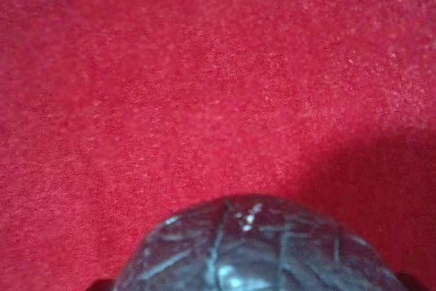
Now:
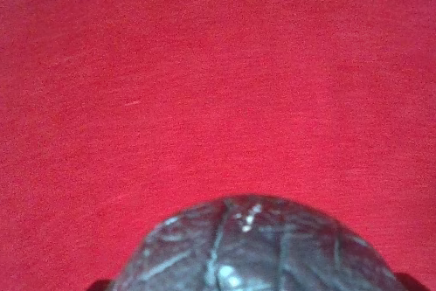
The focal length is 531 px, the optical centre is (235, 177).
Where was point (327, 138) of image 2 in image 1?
out of view
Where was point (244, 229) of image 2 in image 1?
moved
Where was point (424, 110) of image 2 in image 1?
hidden
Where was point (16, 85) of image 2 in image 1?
out of view
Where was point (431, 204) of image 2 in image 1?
out of view
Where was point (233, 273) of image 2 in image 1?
moved
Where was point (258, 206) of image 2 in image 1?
moved
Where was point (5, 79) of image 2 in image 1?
out of view
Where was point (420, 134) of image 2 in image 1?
hidden
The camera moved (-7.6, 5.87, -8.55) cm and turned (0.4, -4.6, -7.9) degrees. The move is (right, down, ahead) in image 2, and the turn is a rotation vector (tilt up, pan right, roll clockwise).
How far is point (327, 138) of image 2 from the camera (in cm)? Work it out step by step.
Same point in image 1: out of view, so can't triangulate
Depth by eye: about 27.7 cm
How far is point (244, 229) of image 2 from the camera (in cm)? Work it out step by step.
Same point in image 1: it moved, so can't triangulate
Depth by eye: about 9.0 cm
